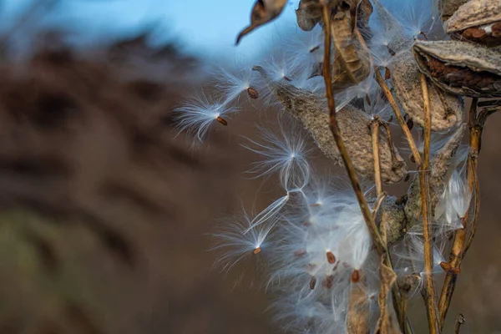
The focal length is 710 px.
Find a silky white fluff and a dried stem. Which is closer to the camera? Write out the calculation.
Silky white fluff: at (283, 154), depth ~ 40.1 cm
Dried stem: at (462, 232), depth ~ 34.8 cm
Comparison: 34.8 < 40.1
Answer: dried stem
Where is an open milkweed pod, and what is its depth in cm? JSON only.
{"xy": [347, 129], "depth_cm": 33.1}
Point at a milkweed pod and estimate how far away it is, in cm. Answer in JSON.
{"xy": [414, 96], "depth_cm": 32.9}
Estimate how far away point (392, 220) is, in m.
0.333
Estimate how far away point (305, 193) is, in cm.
38.6
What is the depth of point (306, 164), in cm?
39.3
